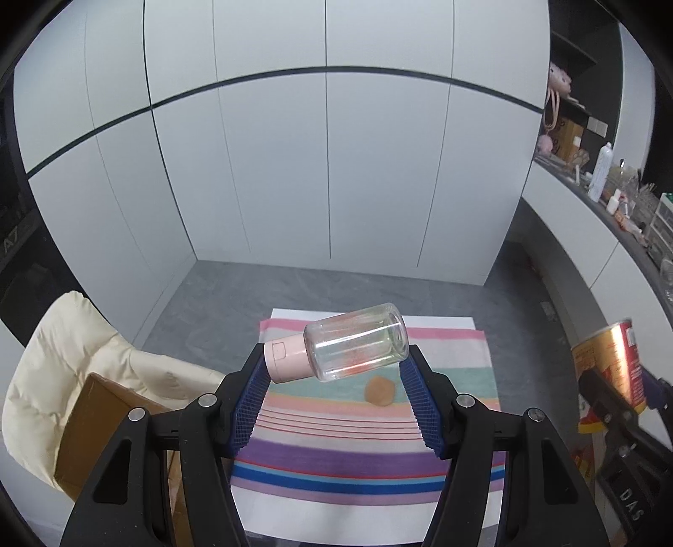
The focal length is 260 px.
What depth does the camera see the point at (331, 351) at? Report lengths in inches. 4.0 in
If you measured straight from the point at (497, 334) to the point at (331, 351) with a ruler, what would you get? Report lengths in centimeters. 133.7 cm
